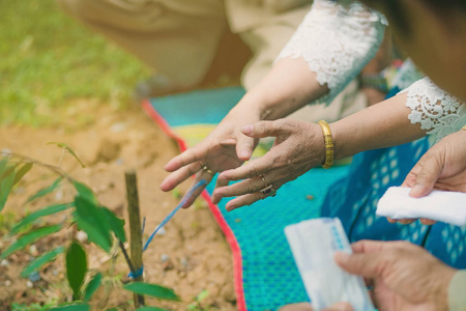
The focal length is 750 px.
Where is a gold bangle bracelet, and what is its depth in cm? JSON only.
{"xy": [327, 144], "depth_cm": 108.8}
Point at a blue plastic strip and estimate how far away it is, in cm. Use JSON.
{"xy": [174, 210], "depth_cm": 107.7}
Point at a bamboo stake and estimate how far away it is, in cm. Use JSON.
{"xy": [135, 229], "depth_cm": 101.2}
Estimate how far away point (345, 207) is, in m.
1.26
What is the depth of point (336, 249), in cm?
88.8
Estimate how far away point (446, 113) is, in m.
1.09
